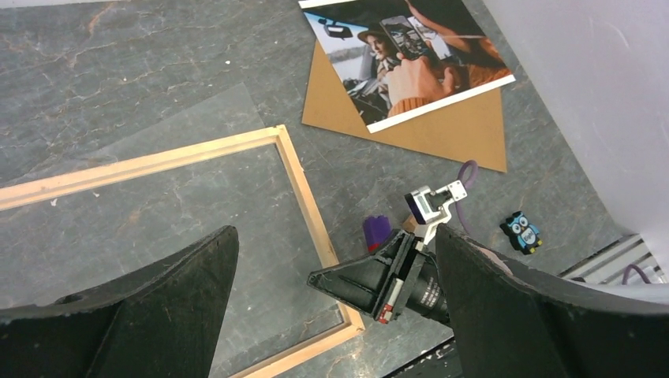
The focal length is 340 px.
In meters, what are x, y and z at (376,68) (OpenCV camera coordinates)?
(0.070, -0.233, 0.652)

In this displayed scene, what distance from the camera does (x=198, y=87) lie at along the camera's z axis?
54.4cm

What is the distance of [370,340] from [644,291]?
324 millimetres

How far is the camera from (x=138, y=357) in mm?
75

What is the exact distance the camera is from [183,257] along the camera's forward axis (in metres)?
0.105

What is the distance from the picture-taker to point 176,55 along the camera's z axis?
55.2cm

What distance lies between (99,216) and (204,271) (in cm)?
43.4

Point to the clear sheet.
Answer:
[188, 126]

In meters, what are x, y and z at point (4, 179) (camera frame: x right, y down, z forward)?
(-0.428, -0.013, 0.431)

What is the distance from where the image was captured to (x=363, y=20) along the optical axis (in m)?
0.684

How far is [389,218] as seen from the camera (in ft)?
1.846

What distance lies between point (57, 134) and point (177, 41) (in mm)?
228

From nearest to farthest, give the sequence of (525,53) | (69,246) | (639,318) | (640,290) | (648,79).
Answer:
(639,318) → (640,290) → (69,246) → (648,79) → (525,53)

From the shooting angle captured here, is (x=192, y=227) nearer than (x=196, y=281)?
No

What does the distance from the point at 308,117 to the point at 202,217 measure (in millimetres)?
236

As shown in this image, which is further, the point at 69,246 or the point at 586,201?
the point at 586,201

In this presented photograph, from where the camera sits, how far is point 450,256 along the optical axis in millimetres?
128

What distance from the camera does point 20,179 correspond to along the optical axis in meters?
0.437
